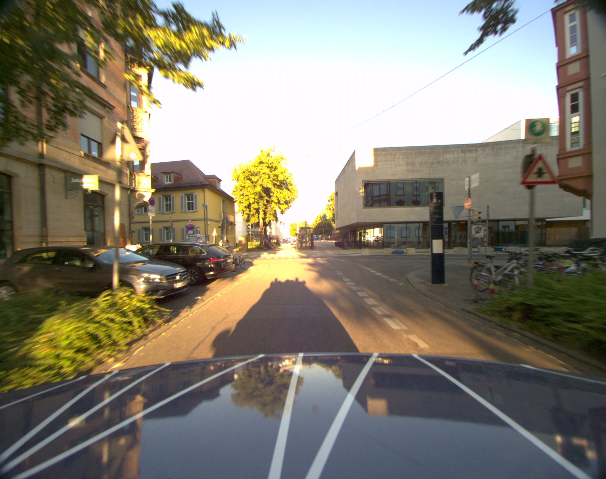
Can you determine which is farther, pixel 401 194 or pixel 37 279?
pixel 401 194

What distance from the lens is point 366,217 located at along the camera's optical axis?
2253cm

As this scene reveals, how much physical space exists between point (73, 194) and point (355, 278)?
486 inches

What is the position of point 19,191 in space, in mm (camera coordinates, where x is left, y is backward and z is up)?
(9815, -7640, 1645)

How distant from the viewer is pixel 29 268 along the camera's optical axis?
209 inches

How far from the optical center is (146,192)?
42.1 feet

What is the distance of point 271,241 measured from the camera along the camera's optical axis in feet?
104

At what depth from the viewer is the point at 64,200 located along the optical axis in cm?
891

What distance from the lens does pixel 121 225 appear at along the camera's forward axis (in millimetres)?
11633

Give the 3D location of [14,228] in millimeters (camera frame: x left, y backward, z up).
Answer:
(9865, -7511, 385)

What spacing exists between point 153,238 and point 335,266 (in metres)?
24.6

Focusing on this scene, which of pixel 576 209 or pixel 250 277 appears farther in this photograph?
pixel 576 209

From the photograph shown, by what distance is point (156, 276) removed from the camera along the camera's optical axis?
5.27 m

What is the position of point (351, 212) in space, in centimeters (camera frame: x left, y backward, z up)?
(-548, -2495, 299)

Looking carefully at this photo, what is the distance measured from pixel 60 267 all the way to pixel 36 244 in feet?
16.1

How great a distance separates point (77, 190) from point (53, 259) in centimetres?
563

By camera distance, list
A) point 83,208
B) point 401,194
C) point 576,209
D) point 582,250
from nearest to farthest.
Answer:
point 582,250 → point 83,208 → point 576,209 → point 401,194

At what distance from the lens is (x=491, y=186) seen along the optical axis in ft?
71.6

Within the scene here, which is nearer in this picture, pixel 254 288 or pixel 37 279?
pixel 37 279

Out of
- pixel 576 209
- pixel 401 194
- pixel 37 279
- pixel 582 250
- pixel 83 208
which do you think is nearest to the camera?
pixel 37 279

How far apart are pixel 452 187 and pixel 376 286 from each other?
66.4ft

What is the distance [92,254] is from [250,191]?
21878mm

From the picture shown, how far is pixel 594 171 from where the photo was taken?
312 inches
